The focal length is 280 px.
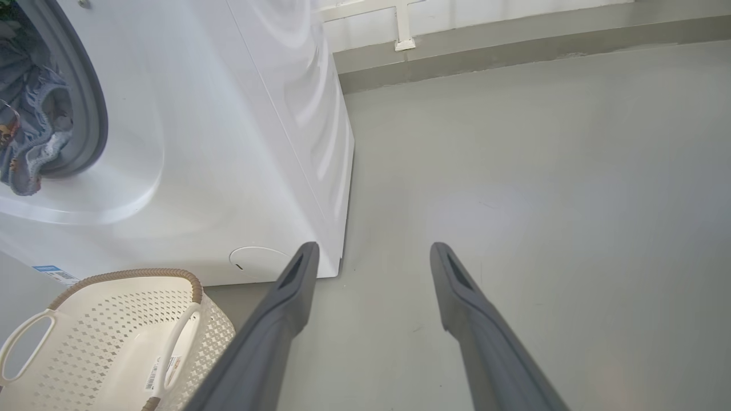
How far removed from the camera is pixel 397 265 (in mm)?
461

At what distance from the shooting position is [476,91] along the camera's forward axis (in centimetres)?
77.6

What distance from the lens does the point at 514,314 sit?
37.3 cm

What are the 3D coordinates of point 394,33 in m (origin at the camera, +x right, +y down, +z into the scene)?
(0.108, -0.576, 0.939)

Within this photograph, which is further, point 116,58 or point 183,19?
point 116,58

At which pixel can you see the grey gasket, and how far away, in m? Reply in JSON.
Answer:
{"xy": [93, 108], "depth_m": 0.261}

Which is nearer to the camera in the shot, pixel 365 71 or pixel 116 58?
pixel 116 58

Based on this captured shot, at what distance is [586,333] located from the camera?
340 mm

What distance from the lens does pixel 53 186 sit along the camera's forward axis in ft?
1.138

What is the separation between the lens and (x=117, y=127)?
27.7cm

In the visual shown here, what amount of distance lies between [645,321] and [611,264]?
8.3cm

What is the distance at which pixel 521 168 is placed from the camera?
55.1 cm

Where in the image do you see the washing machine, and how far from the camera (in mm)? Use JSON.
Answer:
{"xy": [228, 142], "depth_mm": 265}

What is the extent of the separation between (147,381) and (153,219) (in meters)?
0.270

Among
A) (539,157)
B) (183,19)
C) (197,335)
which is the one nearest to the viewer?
(183,19)

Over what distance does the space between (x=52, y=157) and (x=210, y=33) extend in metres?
0.282

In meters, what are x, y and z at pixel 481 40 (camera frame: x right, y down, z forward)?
(0.378, -0.522, 0.885)

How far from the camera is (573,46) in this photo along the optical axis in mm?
834

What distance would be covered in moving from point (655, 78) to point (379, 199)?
77.2 centimetres
